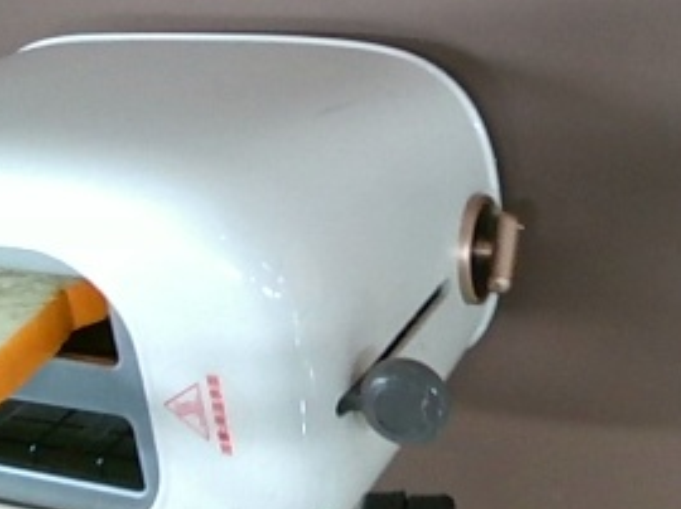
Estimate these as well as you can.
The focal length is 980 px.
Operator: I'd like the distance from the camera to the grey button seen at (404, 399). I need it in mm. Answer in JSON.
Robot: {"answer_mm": 252}
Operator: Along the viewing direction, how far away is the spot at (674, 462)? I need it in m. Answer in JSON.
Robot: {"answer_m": 0.387}
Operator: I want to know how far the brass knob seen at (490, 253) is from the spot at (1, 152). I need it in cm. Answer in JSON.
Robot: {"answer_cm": 16.0}
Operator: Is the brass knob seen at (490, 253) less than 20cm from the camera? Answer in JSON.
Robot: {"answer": false}
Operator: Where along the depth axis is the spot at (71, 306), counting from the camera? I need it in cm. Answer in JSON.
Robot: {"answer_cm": 28.8}
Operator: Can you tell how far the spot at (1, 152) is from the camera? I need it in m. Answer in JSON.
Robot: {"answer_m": 0.277}
